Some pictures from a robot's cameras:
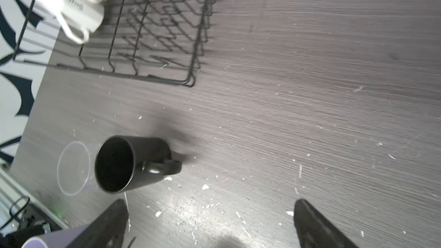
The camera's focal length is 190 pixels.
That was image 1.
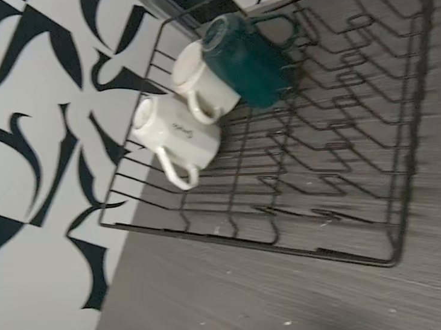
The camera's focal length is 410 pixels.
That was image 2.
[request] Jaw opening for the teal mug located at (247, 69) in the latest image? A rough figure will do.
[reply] roughly 11 cm
